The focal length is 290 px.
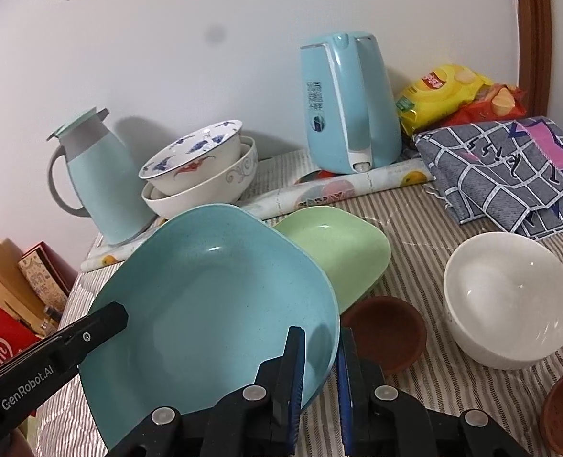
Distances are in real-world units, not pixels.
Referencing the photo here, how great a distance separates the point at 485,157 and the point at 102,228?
2.010 ft

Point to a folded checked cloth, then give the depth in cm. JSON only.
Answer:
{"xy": [515, 171], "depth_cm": 28.6}

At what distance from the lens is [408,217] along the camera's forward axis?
1.101 feet

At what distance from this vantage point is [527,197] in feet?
0.817

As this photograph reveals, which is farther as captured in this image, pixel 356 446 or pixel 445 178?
pixel 445 178

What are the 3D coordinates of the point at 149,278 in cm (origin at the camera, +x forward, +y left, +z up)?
(17.7, 8.7, -3.0)

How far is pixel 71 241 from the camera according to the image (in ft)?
2.146

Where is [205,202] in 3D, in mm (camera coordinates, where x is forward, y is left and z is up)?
(390, 103, 36)

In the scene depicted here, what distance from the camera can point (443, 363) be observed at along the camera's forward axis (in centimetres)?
19.9

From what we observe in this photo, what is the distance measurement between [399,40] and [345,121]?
0.897ft

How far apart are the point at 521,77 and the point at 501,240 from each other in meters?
0.517

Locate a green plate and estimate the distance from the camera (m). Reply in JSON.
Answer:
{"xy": [338, 252], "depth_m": 0.325}

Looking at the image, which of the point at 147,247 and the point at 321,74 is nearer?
the point at 147,247

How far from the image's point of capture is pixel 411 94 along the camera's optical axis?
0.424m

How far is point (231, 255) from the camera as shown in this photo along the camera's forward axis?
179mm

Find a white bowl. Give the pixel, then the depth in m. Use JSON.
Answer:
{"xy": [510, 299], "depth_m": 0.201}

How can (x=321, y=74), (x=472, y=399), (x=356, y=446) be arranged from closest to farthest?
(x=356, y=446)
(x=472, y=399)
(x=321, y=74)

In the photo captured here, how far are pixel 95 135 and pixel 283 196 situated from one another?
0.334 meters

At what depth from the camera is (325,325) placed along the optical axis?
118 mm

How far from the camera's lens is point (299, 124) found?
1.720ft
